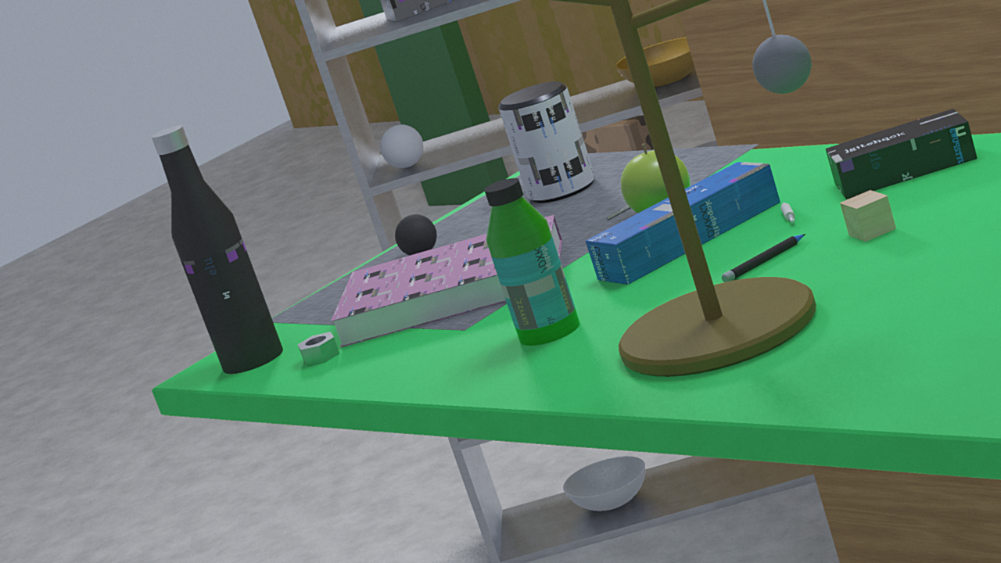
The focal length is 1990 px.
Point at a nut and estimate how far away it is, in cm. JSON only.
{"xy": [318, 349], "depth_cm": 179.1}
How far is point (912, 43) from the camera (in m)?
2.228
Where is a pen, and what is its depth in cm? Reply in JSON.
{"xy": [761, 258], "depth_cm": 166.9}
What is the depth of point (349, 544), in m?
3.514
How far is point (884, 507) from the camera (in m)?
2.561
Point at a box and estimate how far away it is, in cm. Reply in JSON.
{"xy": [901, 153], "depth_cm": 175.5}
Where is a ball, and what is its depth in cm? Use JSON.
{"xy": [782, 64], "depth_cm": 143.5}
